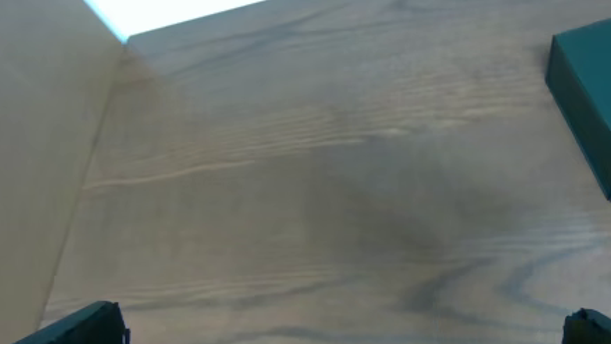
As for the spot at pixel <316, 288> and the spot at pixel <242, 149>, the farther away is the spot at pixel <242, 149>.
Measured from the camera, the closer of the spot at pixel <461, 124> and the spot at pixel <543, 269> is the spot at pixel <543, 269>.
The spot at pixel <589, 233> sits 0.443 m from the camera.
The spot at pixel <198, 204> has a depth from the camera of 0.641 m.
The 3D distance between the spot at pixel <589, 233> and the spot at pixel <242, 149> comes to 0.453 m.
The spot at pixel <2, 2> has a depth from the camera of 0.652 m.
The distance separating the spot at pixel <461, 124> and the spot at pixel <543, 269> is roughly 0.204 m.
